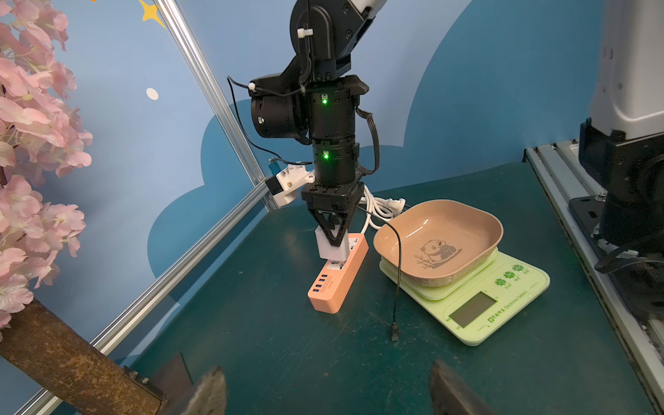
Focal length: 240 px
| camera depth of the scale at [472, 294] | 29.4 cm |
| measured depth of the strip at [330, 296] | 35.3 cm |
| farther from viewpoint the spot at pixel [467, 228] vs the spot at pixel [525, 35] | the spot at pixel [525, 35] |
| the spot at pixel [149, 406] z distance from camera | 31.7 cm |
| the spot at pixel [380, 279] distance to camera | 38.7 cm |
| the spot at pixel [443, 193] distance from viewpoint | 52.5 cm |
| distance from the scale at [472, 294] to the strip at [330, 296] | 18.4 cm |
